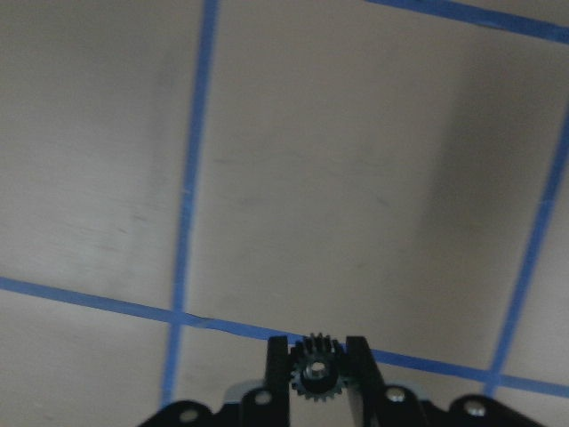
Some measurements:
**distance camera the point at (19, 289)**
roughly 30.8 cm

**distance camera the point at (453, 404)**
roughly 10.7 cm

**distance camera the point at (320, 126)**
roughly 26.9 cm

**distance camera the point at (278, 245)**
roughly 28.9 cm

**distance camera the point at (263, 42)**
roughly 25.8 cm

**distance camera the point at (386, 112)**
roughly 26.4 cm

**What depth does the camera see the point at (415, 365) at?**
roughly 30.5 cm

